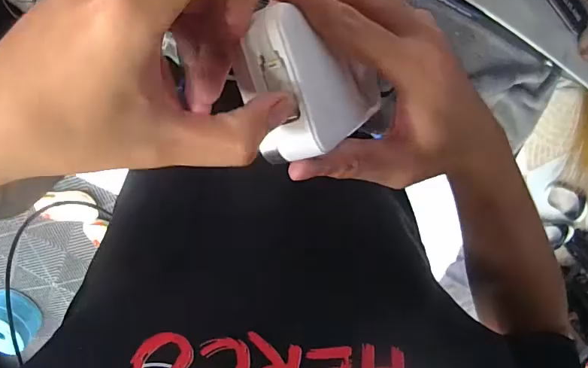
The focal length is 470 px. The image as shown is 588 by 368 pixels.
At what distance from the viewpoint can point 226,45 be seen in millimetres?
191

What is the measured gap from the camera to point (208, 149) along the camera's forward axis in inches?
6.53

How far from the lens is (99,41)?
137 millimetres

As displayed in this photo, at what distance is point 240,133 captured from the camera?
16.7 centimetres

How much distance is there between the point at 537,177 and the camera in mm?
1559

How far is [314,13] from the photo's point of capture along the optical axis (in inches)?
7.57

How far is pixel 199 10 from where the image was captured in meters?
0.187

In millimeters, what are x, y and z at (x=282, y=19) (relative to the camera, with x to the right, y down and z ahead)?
(-4, -66, 180)

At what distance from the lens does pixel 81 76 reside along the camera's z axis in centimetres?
14.3

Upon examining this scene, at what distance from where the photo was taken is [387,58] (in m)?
0.211
